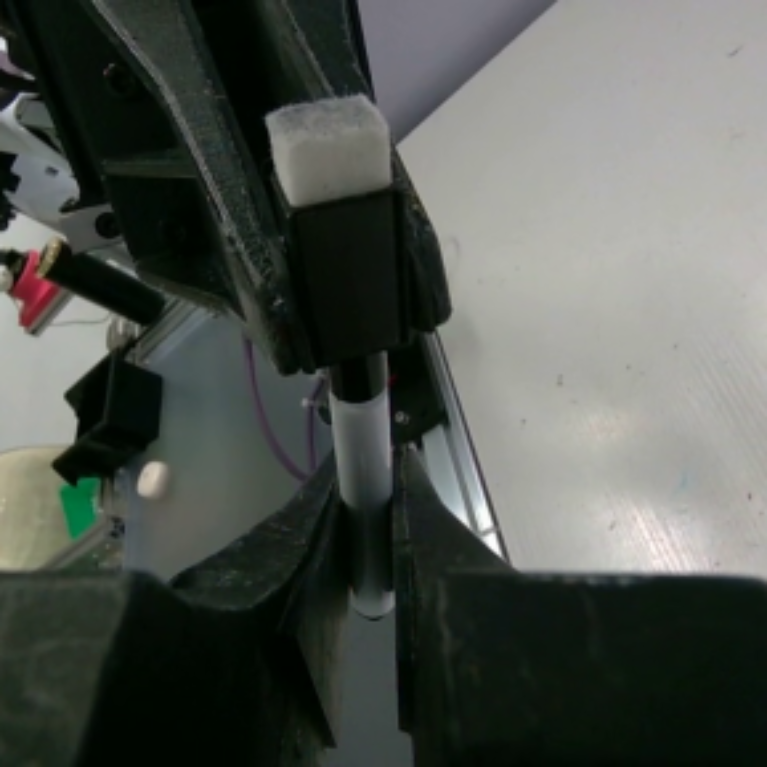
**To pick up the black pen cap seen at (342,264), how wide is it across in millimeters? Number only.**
13

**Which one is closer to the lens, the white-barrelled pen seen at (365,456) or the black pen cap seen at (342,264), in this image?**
black pen cap

